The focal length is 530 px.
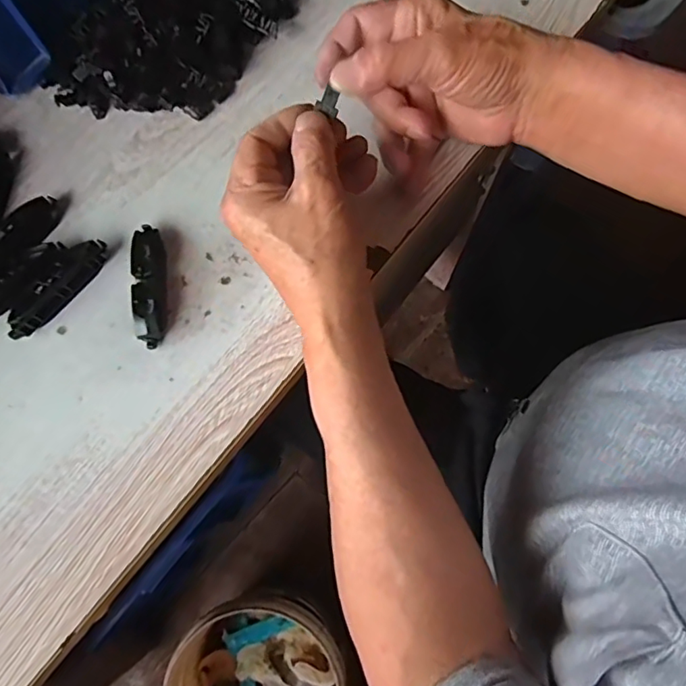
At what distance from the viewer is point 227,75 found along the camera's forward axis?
1.282 feet

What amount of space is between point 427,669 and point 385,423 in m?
0.129

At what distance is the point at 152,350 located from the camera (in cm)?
35.4

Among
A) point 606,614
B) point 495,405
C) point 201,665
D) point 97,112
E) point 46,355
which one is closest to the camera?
point 606,614

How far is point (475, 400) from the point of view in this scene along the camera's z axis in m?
0.490

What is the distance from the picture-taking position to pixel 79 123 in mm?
394

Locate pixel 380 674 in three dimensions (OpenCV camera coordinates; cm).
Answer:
(2.0, 17.8, 28.5)

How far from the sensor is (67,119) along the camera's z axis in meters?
0.394

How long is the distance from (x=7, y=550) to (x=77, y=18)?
359 mm

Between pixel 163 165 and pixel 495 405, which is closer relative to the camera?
pixel 163 165

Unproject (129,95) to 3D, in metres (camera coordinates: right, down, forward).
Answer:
(-0.150, -0.173, 0.379)

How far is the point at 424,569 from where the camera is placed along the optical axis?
0.290 m

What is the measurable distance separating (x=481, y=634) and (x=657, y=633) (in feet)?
0.336

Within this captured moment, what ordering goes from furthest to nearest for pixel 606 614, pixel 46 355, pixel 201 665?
pixel 201 665, pixel 46 355, pixel 606 614

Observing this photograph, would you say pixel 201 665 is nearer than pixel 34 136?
No

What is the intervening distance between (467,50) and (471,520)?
0.339 meters

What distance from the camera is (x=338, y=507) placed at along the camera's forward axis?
0.301 meters

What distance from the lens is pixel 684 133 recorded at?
0.289 meters

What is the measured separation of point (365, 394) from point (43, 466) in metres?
0.214

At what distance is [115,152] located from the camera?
389 mm

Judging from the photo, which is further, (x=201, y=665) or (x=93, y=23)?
(x=201, y=665)

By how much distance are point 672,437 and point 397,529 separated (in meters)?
0.154

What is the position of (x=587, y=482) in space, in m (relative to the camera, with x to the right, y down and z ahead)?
(0.148, 0.084, 0.321)
